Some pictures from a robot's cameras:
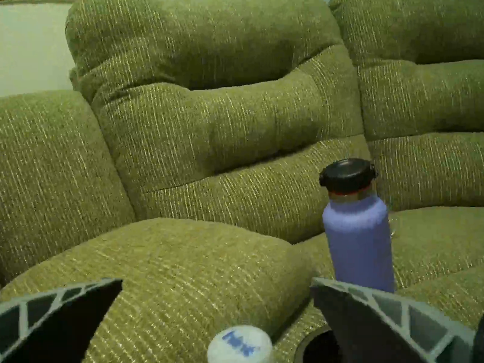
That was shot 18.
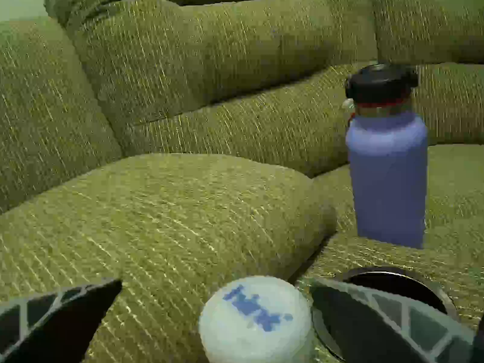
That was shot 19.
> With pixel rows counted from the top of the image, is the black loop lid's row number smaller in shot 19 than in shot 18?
yes
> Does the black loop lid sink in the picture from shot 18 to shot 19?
no
